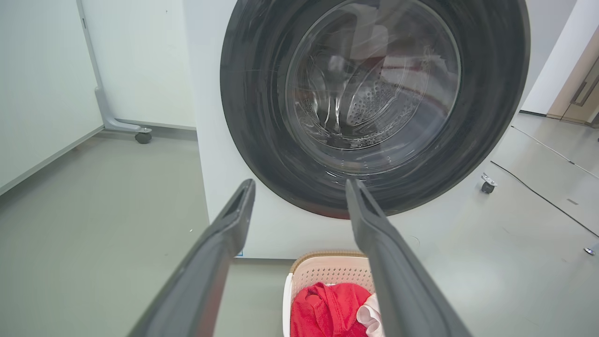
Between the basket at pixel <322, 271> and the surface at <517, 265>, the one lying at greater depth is the surface at <517, 265>.
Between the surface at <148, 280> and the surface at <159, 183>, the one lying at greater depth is the surface at <159, 183>.
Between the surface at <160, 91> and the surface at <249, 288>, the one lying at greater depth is the surface at <160, 91>.
